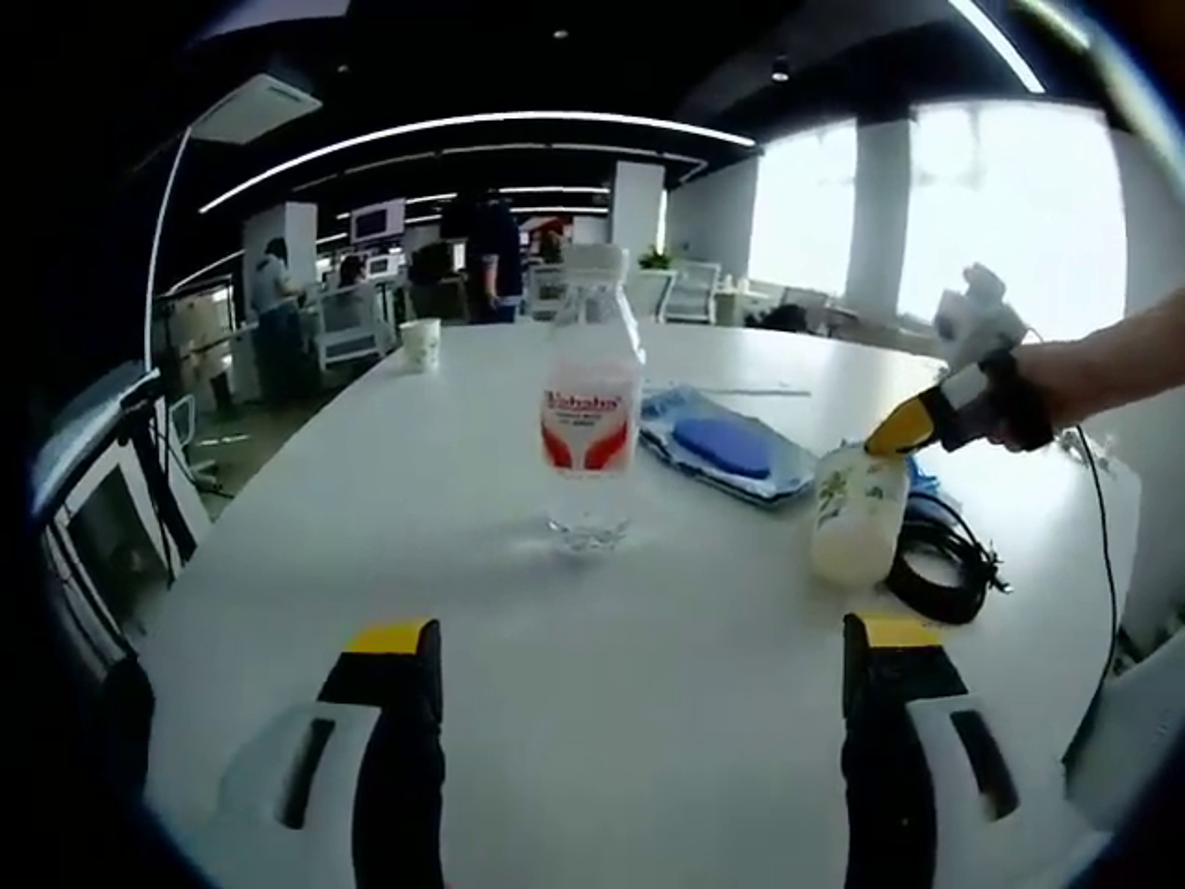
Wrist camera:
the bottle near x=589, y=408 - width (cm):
4.8
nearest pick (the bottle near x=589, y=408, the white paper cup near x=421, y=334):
bottle
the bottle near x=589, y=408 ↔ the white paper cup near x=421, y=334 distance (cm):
50.8
